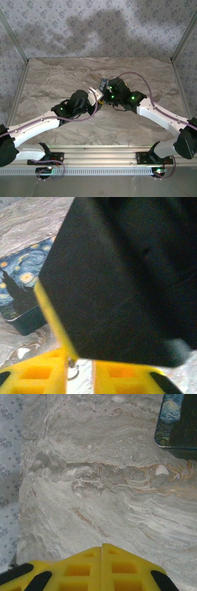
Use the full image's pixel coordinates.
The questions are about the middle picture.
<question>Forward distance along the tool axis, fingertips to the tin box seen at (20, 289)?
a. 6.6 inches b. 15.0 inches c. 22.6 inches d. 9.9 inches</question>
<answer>a.</answer>
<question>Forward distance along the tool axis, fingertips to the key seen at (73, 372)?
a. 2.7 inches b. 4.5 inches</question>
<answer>b.</answer>
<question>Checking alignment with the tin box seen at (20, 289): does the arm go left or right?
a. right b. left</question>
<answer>b.</answer>
